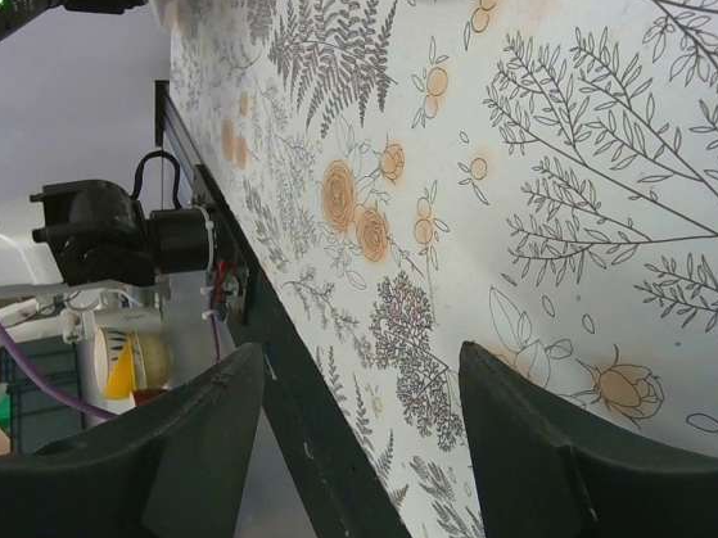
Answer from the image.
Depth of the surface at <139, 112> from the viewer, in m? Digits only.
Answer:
0.706
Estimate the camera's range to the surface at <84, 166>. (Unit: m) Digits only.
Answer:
0.716
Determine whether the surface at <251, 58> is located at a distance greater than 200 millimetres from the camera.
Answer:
yes
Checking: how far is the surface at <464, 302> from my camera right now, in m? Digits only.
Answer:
0.201
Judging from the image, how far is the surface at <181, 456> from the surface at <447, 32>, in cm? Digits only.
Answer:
17.8
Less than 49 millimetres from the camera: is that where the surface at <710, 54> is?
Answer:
no
